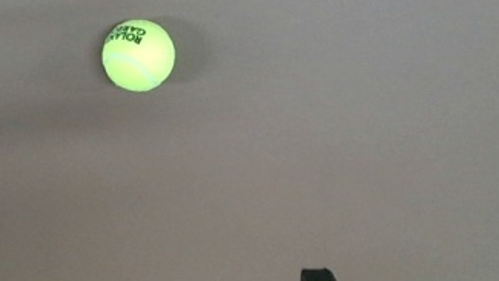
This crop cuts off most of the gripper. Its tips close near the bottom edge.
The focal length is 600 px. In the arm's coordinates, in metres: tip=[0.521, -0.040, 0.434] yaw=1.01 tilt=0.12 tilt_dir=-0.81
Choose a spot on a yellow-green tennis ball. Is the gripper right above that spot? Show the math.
Yellow-green tennis ball: pixel (138, 49)
Going straight down, the gripper lands at: (162, 20)
Error right in the picture ≈ -0.020 m
Error up in the picture ≈ -0.016 m
Picture right, in the arm's axes = (cos(yaw), sin(yaw)) = (cos(1.01), sin(1.01)) = (0.532, 0.847)
Picture up, in the arm's axes = (-sin(yaw), cos(yaw)) = (-0.847, 0.532)
Move = error right × picture right + error up × picture up = -0.020 × (0.532, 0.847) + (-0.016) × (-0.847, 0.532) = (0.003, -0.025) m
Target = tip + move = (0.521, -0.040) + (0.003, -0.025) = (0.524, -0.065) m
Distance to move = √(0.003² + (-0.025)²) = 0.025 m
Lined up (within 0.02 m)? 0.025 ≥ 0.02, so no
